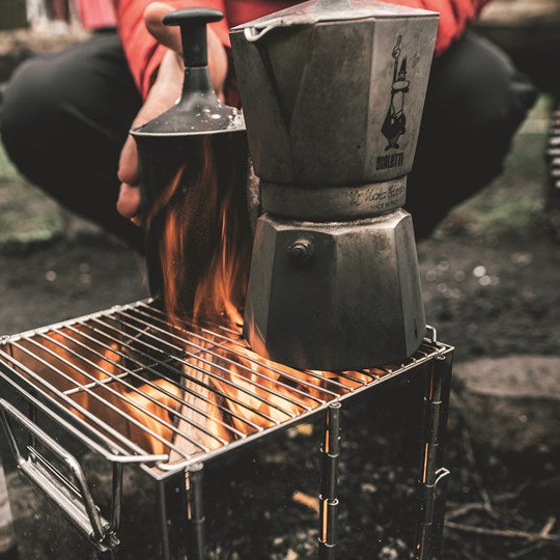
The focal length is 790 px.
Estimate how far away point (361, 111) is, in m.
0.375
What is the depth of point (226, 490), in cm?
71.3
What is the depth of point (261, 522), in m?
0.666
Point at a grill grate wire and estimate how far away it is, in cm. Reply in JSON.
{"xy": [173, 383], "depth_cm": 41.1}
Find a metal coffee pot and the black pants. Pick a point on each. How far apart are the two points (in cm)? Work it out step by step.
Metal coffee pot: pixel (333, 172), depth ≈ 38.7 cm
Black pants: pixel (103, 107), depth ≈ 74.7 cm
Gap in the image plane ≈ 22.6 cm
Depth gap = 74.7 - 38.7 = 36.0 cm
Distance = √(gap in the image plane² + depth gap²) = √(22.6² + 36.0²) = 42.5 cm
